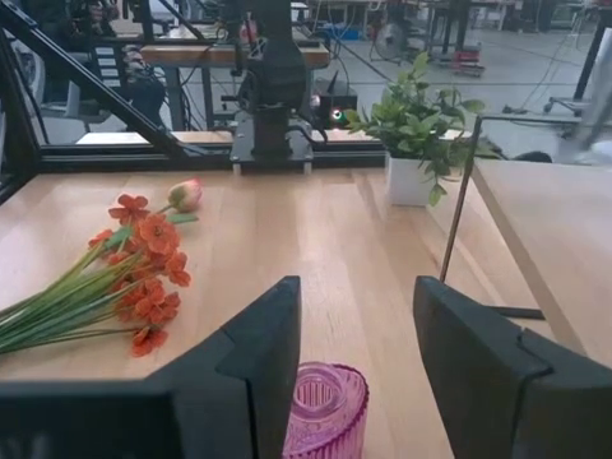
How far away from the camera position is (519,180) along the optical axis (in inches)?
10.52

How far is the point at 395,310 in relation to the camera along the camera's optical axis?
37.5cm

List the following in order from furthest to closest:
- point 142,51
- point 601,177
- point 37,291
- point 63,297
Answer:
point 142,51, point 37,291, point 63,297, point 601,177

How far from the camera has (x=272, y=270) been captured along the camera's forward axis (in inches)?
16.71

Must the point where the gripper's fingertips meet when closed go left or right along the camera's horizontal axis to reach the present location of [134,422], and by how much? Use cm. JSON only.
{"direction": "left", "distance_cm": 3.1}

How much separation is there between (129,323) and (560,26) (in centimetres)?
503.9

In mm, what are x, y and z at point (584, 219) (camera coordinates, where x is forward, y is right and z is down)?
(222, 156, -5)

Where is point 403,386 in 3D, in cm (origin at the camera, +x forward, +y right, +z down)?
(30.4, 7.3, 11.7)

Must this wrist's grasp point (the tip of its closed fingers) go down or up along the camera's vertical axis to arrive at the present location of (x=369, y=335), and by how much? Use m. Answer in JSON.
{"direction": "down", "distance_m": 0.073}

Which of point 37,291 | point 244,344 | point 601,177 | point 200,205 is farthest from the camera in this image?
point 200,205

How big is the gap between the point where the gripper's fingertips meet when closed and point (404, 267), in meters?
0.337

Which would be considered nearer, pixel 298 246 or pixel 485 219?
pixel 298 246

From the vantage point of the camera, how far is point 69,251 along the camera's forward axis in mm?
449

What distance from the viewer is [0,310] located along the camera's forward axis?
1.211ft

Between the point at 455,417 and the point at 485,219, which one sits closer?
the point at 455,417

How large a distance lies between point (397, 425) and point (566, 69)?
4521 millimetres

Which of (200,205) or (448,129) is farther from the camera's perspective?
(200,205)

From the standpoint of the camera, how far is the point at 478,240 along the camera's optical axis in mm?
476

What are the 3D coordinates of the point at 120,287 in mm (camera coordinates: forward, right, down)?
(359, -158, 50)

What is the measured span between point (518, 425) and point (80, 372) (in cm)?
33.0

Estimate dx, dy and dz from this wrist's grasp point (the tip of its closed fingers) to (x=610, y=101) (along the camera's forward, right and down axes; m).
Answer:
(0.144, 0.180, -0.100)

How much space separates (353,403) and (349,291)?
0.621 ft

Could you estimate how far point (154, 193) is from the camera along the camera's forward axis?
0.569m

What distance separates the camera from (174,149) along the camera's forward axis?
2.034 ft

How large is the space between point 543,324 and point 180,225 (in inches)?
15.74

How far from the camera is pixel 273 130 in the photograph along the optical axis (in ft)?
2.047

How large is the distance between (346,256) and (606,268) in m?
0.283
